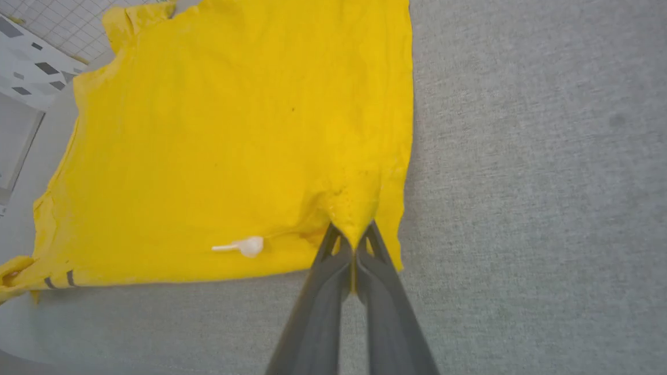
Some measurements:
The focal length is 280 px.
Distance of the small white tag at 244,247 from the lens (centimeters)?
18.5 centimeters

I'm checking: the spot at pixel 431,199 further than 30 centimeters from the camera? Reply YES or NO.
NO

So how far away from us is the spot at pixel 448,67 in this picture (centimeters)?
16.5 centimeters

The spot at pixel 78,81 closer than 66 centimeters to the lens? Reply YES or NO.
YES

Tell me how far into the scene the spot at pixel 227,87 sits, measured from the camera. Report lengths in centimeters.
24.6 centimeters

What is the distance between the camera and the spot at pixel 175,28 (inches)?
12.8 inches

